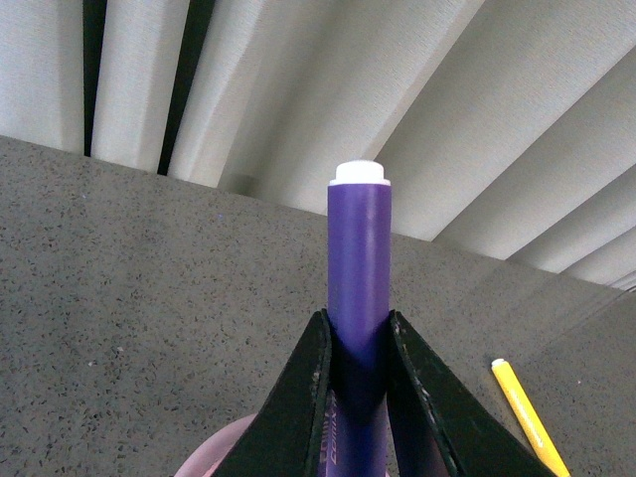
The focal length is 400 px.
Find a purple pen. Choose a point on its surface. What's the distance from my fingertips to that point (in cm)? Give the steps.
Where the fingertips would meet: pixel (352, 327), depth ≈ 10.2 cm
Purple pen: pixel (359, 214), depth ≈ 8.7 cm
Forward = object depth - fingertip depth = 8.7 - 10.2 = -1.5 cm
Right of the fingertips ≈ 0.0 cm
Down from the fingertips ≈ -2.8 cm
Total distance = √(forward² + right² + down²) = √((-1.5)² + 0.0² + (-2.8)²) = 3.2 cm
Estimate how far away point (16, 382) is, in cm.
19.6
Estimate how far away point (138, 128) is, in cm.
30.7
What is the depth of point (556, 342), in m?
0.469
